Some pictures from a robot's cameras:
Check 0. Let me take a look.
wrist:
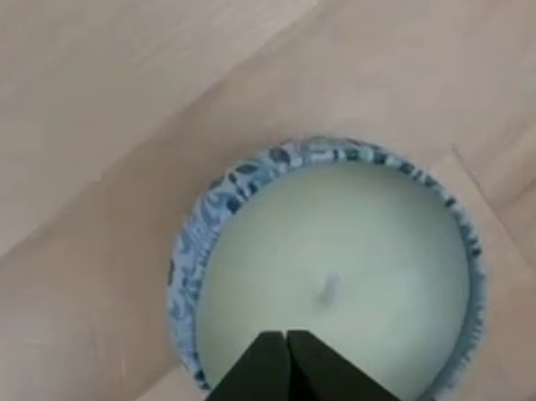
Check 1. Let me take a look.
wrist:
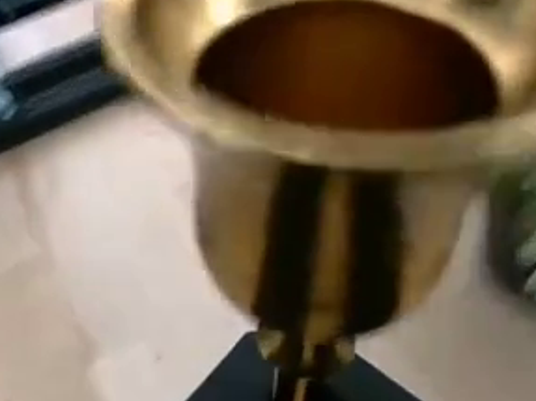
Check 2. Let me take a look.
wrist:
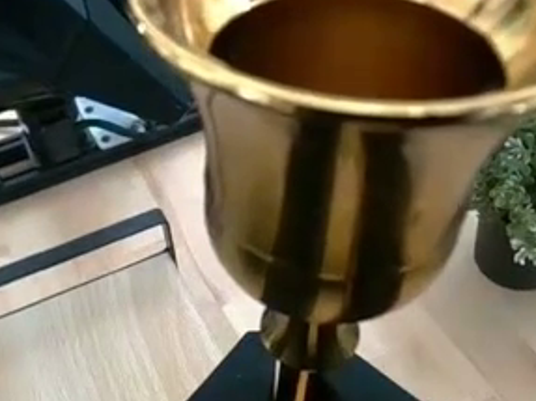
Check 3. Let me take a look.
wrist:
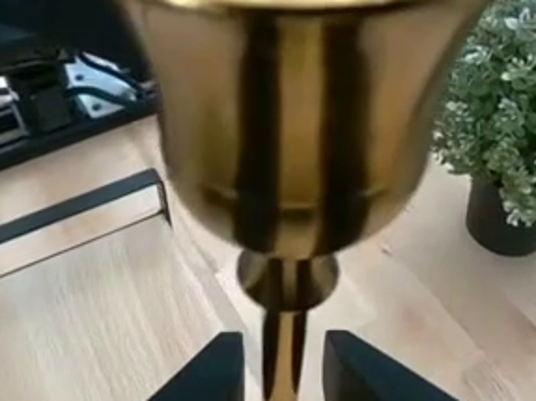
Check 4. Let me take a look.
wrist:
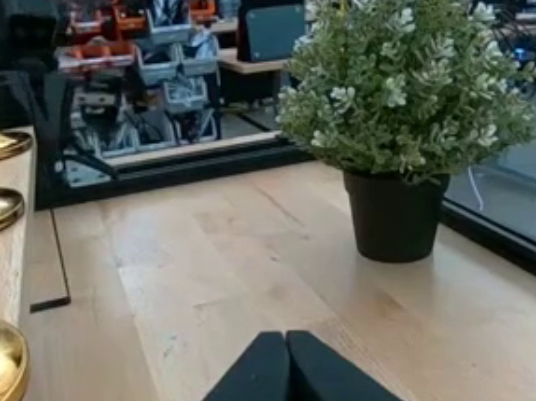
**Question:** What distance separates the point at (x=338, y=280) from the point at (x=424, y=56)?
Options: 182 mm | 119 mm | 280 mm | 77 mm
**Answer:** 182 mm

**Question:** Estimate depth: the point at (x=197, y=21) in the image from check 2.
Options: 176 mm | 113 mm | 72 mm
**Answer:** 72 mm

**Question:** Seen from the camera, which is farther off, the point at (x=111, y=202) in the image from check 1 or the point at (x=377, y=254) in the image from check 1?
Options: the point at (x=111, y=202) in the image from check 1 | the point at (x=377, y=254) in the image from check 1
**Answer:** the point at (x=111, y=202) in the image from check 1

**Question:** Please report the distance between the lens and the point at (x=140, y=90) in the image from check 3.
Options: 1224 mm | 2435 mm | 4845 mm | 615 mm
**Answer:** 615 mm

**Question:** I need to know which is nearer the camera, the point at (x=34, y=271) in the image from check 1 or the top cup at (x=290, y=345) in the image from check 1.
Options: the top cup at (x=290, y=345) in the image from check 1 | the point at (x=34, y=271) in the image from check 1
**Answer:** the top cup at (x=290, y=345) in the image from check 1

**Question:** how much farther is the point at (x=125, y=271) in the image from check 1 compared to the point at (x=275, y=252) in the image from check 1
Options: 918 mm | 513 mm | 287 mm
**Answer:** 287 mm

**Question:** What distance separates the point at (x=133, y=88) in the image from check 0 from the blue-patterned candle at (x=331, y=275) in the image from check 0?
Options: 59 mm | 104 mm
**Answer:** 59 mm

